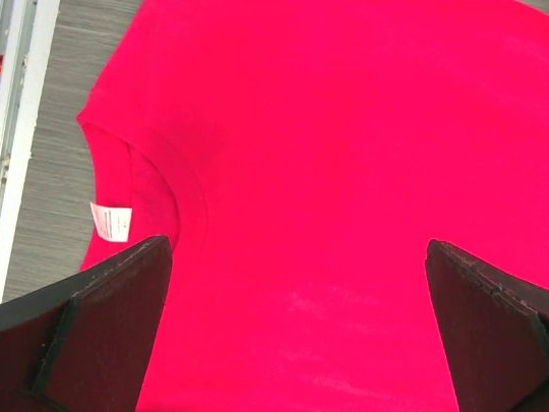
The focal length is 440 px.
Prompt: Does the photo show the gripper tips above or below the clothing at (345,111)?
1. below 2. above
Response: 1.

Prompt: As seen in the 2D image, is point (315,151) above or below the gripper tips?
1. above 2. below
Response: 1.

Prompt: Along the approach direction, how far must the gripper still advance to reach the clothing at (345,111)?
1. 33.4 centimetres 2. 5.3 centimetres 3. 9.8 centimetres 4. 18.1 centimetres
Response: 4.

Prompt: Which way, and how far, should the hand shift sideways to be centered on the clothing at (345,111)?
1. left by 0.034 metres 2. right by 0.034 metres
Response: 2.

